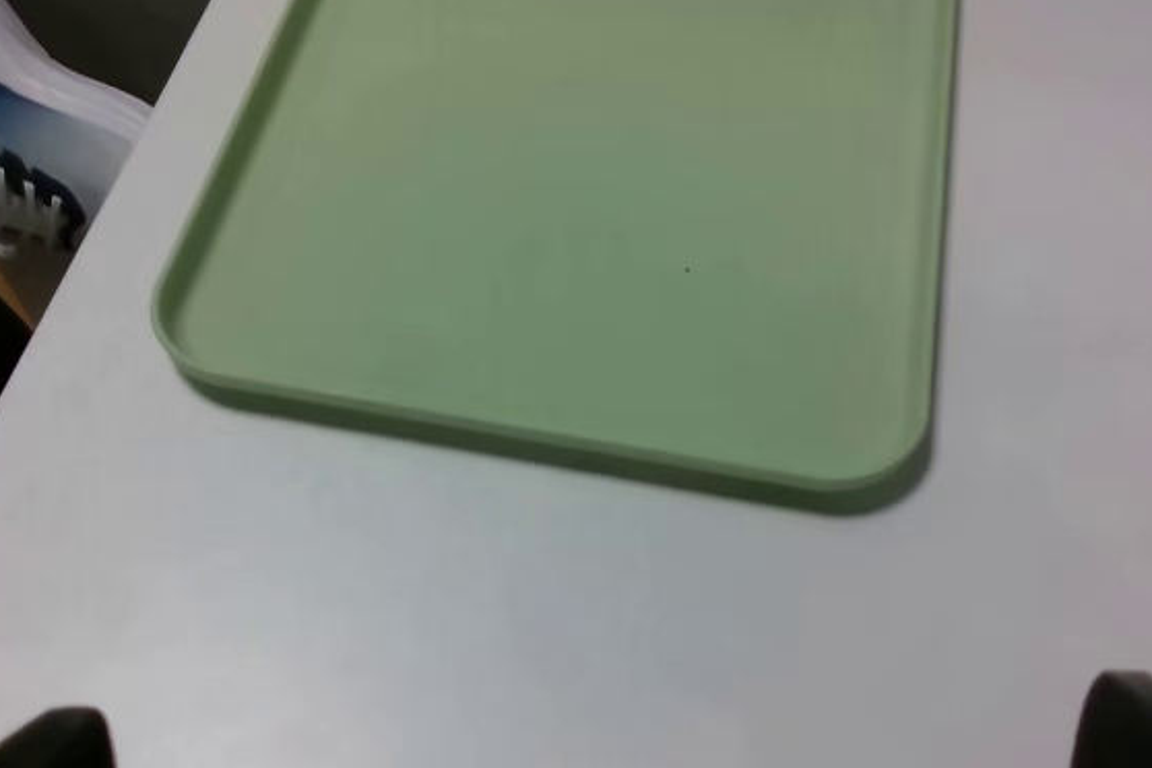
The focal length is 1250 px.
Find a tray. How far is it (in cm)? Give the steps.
Pixel: (597, 221)
Endpoints: (204, 191), (942, 237)
Apparent size = √((942 - 204)² + (237 - 191)²) = 739 px
True size ≈ 26.1 cm
Distance = focal length · true size / apparent size = 1250 · 26.1 / 739 = 44.1 cm
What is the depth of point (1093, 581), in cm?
37.9
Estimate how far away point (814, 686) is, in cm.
36.2
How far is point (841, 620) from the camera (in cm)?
37.2
